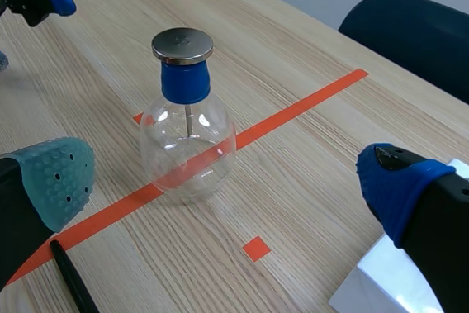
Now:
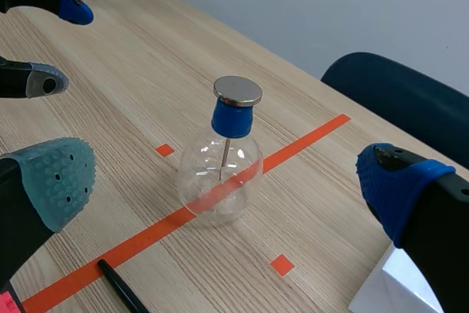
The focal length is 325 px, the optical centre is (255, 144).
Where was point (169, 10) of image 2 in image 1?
out of view
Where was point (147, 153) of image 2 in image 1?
[123, 122]
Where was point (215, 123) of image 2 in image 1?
[163, 88]
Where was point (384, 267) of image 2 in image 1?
[361, 264]
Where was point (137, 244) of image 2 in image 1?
[96, 223]
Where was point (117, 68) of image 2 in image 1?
[106, 31]
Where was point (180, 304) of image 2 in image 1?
[132, 291]
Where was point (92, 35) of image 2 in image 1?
out of view
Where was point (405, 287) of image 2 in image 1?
[384, 292]
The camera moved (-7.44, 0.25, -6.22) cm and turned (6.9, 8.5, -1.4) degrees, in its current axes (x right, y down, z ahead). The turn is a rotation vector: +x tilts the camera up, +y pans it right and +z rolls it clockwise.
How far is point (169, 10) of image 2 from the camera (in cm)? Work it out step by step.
Same point in image 1: out of view, so can't triangulate
Depth: about 81.5 cm
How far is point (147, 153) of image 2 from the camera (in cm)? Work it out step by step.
Same point in image 1: (123, 122)
Lens distortion: small
Without the rotation = (123, 122) rotated by (-6.9, -8.5, 1.4) degrees = (63, 157)
Disparity in x = 63 - 147 = -84 px
Pixels from centre = 63 - 255 = -192 px
Depth = (focal length * move right - pixels from centre * move ahead) / disparity = (325 * (-7.44) - (-192) * (-6.22)) / (-84) = (-2418 - 1194.24) / (-84) = -3612.24 / (-84) = 43.0 cm
